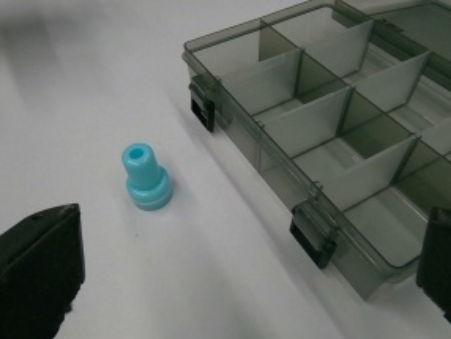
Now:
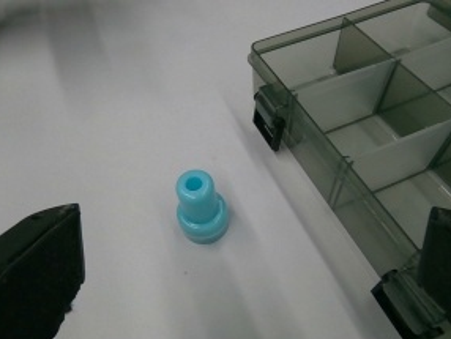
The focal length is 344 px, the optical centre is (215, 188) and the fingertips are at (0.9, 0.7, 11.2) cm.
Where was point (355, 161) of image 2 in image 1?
[266, 125]
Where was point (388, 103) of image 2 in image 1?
[303, 88]
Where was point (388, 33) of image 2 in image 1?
[302, 34]
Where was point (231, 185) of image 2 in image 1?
[174, 161]
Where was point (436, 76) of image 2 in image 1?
[339, 64]
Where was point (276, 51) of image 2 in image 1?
[206, 49]
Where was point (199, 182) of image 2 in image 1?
[140, 152]
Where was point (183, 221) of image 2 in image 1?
[132, 191]
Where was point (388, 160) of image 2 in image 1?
[297, 125]
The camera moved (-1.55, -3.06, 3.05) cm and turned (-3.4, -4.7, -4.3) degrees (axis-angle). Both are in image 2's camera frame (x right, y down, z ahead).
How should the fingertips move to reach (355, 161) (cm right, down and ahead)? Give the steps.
In image 1: (266, 125)
Lens distortion: small
With the camera's turn undone = (266, 125) rotated by (3.4, 4.7, 4.3) degrees = (302, 108)
Parallax in x = 302 - 355 = -53 px
Pixels from centre = 302 - 215 = 87 px
Depth = (focal length * move right - pixels from centre * move ahead) / parallax = (344 * (-1.55) - 87 * 3.05) / (-53) = (-533.2 - 265.35) / (-53) = -798.55 / (-53) = 15.1 cm
Right of the camera = (x - centre x) * depth / focal length = (355 - 215) * 15.1 / 344 = 6.1 cm
Down from the camera = (y - centre y) * depth / focal length = (161 - 188) * 15.1 / 344 = -1.2 cm
Offset = (right, down, depth) - fingertips = (6.1, -1.2, 15.1) - (0.9, 0.7, 11.2) = (5.2, -1.9, 3.9) cm
Is that point where the fingertips would close? no
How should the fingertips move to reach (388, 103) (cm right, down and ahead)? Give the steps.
In image 1: (303, 88)
Lens distortion: small
With the camera's turn undone = (303, 88) rotated by (3.4, 4.7, 4.3) degrees = (344, 71)
Parallax in x = 344 - 388 = -44 px
Pixels from centre = 344 - 215 = 129 px
Depth = (focal length * move right - pixels from centre * move ahead) / parallax = (344 * (-1.55) - 129 * 3.05) / (-44) = (-533.2 - 393.45) / (-44) = -926.65 / (-44) = 21.1 cm
Right of the camera ≈ 10.8 cm
Down from the camera ≈ -5.3 cm
Offset = (right, down, depth) - fingertips = (10.8, -5.3, 21.1) - (0.9, 0.7, 11.2) = (9.9, -6.0, 9.9) cm
Is that point where the fingertips would close? no
